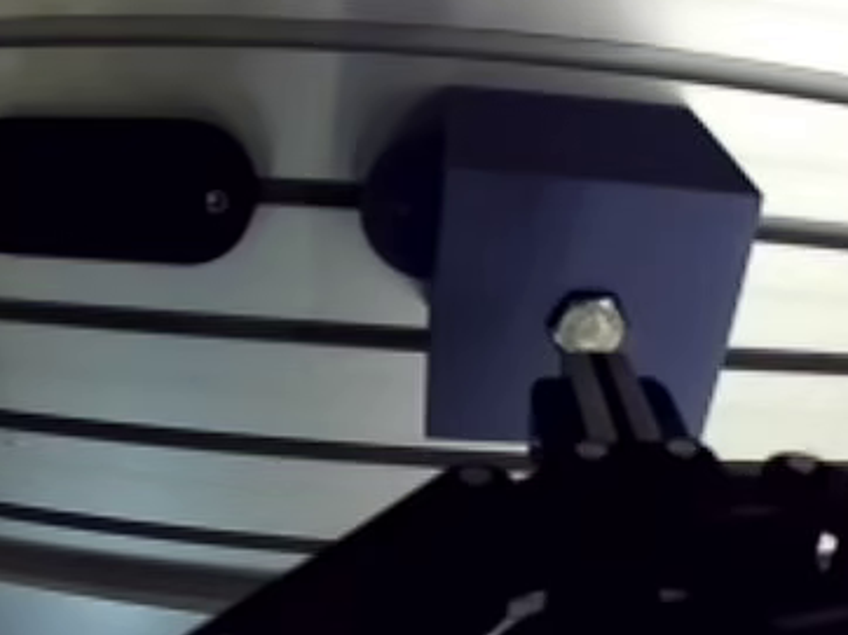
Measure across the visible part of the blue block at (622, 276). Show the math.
Physical size ≈ 7.3 cm
Endpoints: (437, 261), (738, 287)
Size in the image = √((738 − 437)² + (287 − 261)²) = 302 px
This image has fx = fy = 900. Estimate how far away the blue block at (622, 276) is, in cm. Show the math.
Depth = focal length × physical size / size in the image = 900 × 7.3 / 302 = 21.8 cm
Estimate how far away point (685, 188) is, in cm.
20.0
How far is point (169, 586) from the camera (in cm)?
35.4
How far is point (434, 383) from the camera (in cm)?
22.4
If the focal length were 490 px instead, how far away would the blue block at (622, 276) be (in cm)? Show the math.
Depth = focal length × physical size / size in the image = 490 × 7.3 / 302 = 11.8 cm
